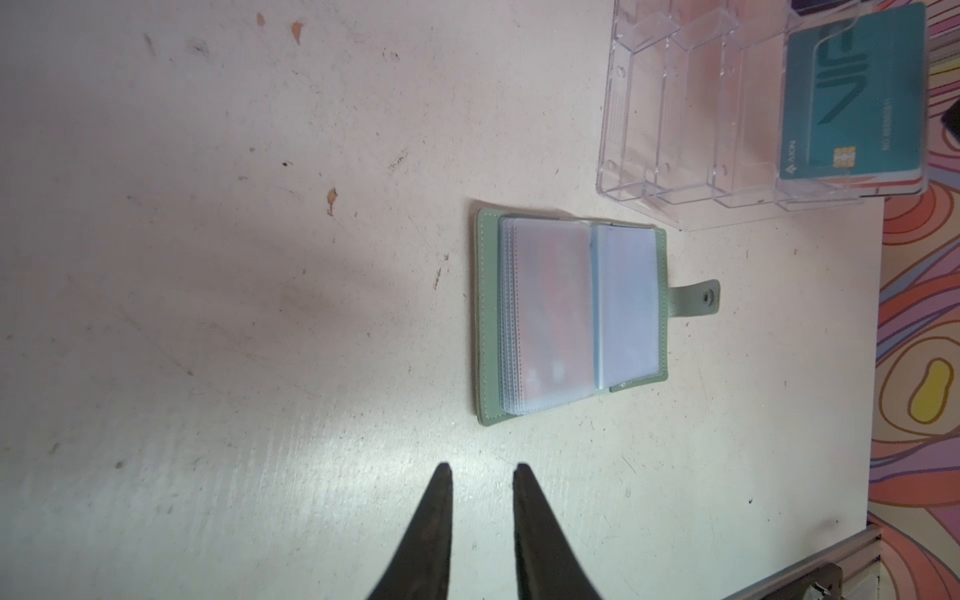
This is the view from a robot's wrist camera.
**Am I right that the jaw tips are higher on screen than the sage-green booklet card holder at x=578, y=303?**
No.

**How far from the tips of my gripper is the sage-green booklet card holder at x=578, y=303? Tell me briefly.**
About 12.6 cm straight-line.

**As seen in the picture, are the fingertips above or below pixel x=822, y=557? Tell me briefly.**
In the picture, the fingertips are above pixel x=822, y=557.

